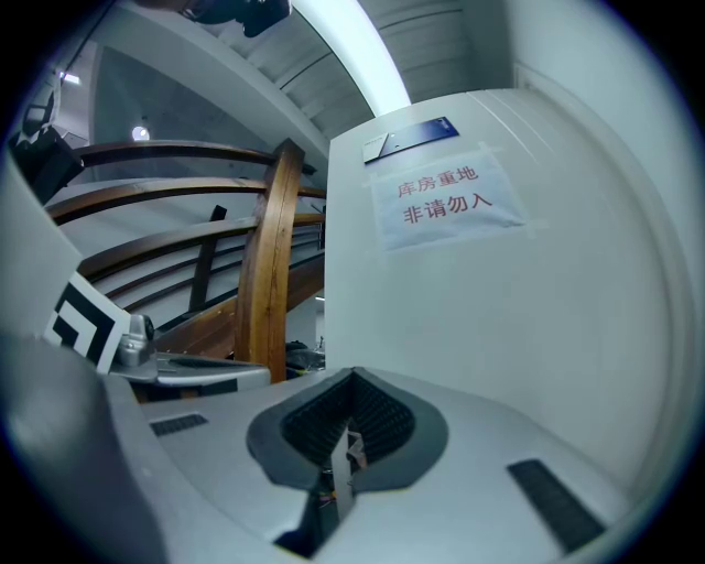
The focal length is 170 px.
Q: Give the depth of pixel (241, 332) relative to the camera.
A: Approximately 20.4 inches
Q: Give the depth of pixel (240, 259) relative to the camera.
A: Approximately 69.3 inches
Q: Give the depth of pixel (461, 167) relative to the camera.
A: Approximately 11.5 inches
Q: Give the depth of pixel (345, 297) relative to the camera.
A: Approximately 14.4 inches
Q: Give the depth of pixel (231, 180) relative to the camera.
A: Approximately 20.3 inches
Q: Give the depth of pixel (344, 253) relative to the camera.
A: Approximately 15.4 inches
